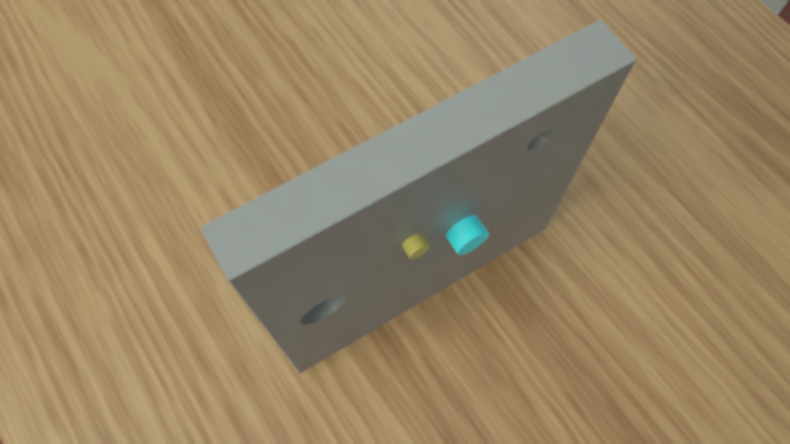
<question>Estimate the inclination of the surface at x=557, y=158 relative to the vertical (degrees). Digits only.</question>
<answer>0</answer>
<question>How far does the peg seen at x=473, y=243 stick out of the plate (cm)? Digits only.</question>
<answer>1</answer>
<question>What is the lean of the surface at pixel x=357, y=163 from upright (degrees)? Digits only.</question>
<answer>90</answer>
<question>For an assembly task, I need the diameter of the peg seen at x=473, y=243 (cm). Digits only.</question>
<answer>2</answer>
